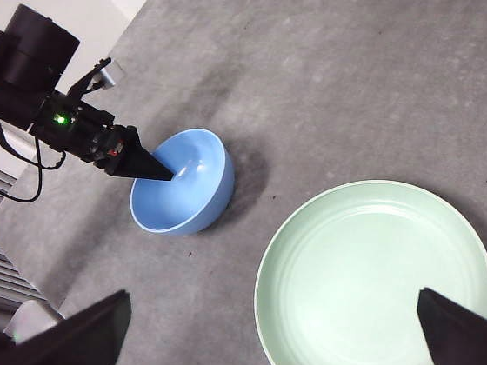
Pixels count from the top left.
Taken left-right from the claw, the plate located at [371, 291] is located eight centimetres right.
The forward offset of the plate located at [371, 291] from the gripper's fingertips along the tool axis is nineteen centimetres.
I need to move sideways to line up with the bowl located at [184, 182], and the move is eleven centimetres left.
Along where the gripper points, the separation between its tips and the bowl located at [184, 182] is thirty-eight centimetres.
